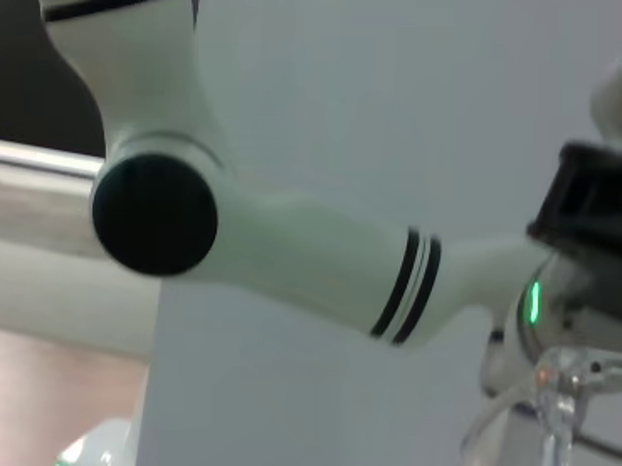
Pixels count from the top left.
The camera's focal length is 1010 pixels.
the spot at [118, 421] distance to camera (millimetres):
2400
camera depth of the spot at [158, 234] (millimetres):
463
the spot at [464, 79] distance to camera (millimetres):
765
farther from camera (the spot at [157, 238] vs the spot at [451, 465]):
spot at [451, 465]
